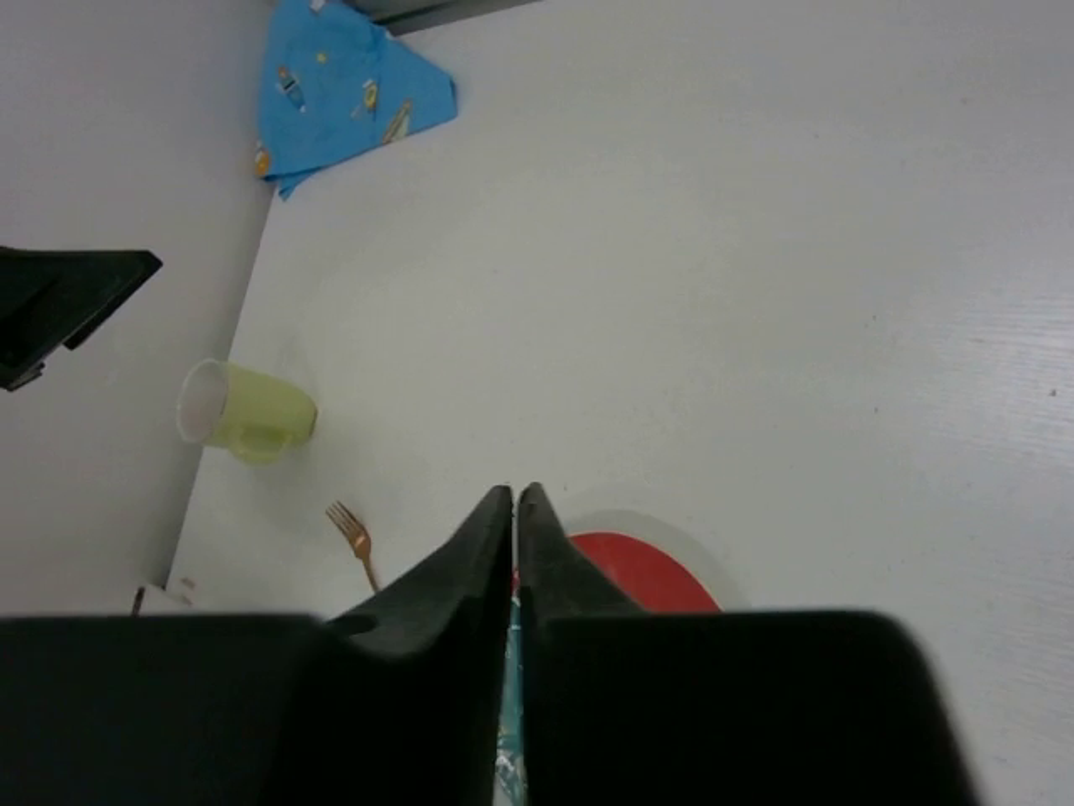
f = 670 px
- I'd like the real length of the pale green mug, please. Round it.
- 12 cm, roughly.
- Looking at the pale green mug, how wide is it? Round it.
- About 8 cm across.
- Tell me the distance from the camera to the pale green mug. Round it.
- About 60 cm from the camera.
